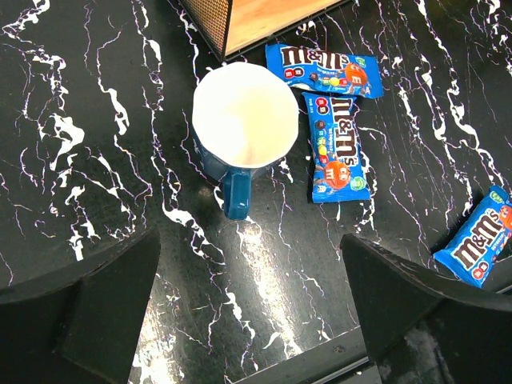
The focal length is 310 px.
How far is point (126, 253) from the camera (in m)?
0.11
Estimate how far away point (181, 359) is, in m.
0.30
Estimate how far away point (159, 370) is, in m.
0.29
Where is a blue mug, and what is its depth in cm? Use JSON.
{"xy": [244, 120], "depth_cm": 24.6}
